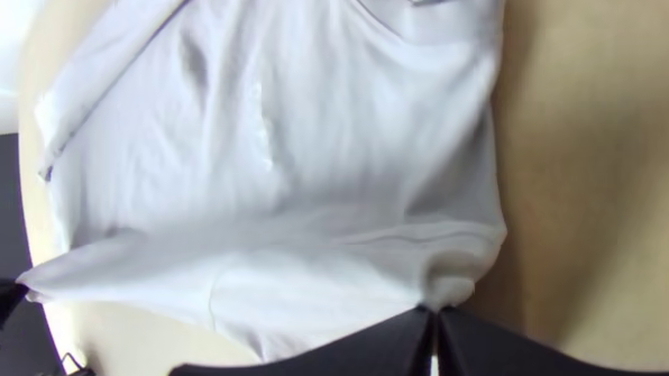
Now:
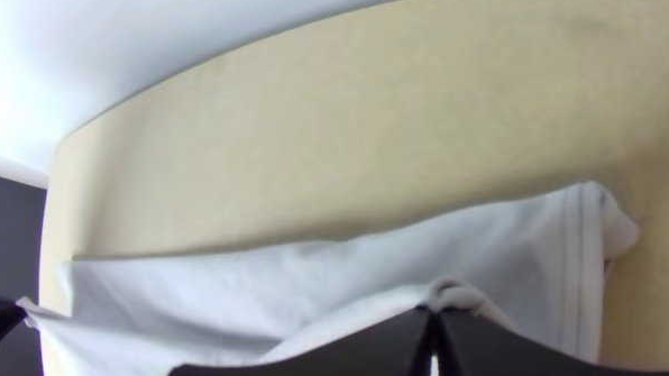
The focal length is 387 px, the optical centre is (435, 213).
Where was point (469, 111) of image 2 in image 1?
out of view
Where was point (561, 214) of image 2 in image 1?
out of view
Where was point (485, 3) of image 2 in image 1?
out of view
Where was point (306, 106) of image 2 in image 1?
out of view
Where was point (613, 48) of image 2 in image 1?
out of view
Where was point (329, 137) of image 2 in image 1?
out of view
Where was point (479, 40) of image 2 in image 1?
out of view
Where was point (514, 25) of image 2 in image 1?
out of view
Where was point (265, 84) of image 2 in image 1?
out of view
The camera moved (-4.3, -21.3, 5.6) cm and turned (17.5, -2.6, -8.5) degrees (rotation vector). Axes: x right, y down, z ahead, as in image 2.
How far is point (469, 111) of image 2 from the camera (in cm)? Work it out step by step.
Same point in image 1: out of view, so can't triangulate
Depth ≈ 19.8 cm
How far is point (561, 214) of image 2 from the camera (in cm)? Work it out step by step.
Same point in image 1: out of view, so can't triangulate
Depth ≈ 15.4 cm
